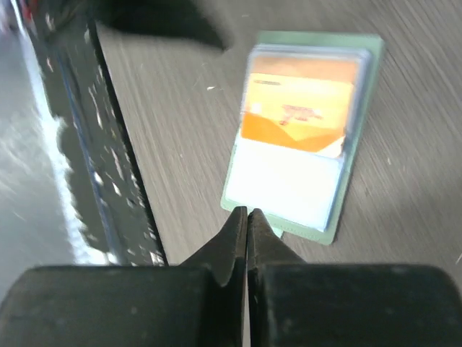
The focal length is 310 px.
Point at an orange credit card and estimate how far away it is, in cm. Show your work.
Pixel: (299, 92)
Endpoints: (246, 90), (351, 110)
Span in pixels = √((351 - 246)² + (110 - 90)²) = 107 px
True span ≈ 8.7 cm
Depth = focal length × true span / span in pixels = 310 × 8.7 / 107 = 25.2 cm
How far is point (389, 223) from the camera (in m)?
0.227
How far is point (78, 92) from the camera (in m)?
0.369
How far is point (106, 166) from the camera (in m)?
0.346
